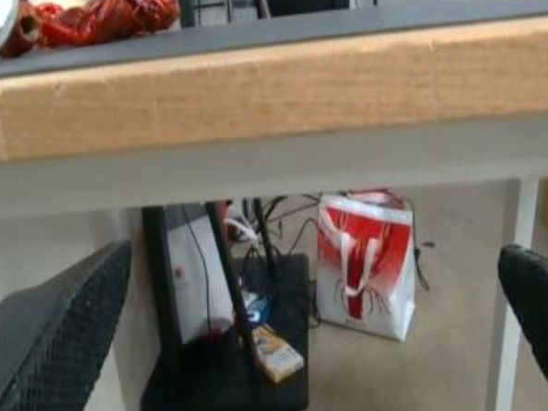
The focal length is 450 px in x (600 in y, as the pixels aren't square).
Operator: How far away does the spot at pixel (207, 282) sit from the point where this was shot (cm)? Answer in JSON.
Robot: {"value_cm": 117.8}
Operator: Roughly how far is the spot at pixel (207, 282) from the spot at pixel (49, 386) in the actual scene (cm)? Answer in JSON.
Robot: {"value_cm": 111.8}
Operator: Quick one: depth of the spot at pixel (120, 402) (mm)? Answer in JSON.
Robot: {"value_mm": 1019}
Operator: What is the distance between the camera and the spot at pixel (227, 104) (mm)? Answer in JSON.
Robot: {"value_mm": 148}
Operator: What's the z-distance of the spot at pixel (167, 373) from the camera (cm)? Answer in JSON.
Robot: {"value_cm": 116.8}
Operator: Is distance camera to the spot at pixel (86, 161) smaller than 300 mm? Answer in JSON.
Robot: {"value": true}
